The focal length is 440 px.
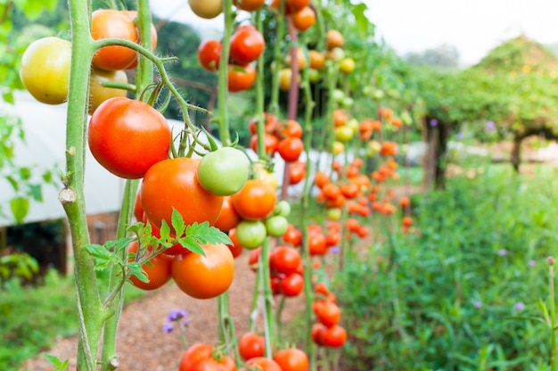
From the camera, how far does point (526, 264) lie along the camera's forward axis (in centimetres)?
210

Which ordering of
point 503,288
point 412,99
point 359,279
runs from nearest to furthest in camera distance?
point 503,288, point 359,279, point 412,99

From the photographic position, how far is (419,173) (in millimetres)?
10383

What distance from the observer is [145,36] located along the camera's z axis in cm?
48

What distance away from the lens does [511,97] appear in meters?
5.00

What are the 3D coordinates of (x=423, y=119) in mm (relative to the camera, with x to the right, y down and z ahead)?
(1718, -788, 5273)

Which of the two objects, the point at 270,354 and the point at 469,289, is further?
the point at 469,289

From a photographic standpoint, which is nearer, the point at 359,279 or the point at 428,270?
the point at 428,270

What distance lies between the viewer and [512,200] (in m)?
3.25

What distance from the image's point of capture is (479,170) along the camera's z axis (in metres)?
4.37

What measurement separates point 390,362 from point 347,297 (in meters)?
0.69

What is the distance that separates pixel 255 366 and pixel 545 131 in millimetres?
5496

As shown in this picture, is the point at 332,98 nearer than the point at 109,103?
No

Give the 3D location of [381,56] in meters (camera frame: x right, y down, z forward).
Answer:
(0.59, -0.74, 2.55)

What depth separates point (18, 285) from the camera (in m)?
3.87

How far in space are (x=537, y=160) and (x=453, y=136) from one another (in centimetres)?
142

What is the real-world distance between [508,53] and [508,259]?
4.03 metres

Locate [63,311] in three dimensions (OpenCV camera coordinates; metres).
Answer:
(-1.69, 0.99, 3.49)

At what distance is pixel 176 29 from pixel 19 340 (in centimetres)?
942

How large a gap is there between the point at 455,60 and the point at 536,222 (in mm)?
6295

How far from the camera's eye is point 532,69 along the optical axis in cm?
535

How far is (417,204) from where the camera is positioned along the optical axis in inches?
228

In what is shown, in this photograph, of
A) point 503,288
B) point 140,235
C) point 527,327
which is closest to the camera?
point 140,235
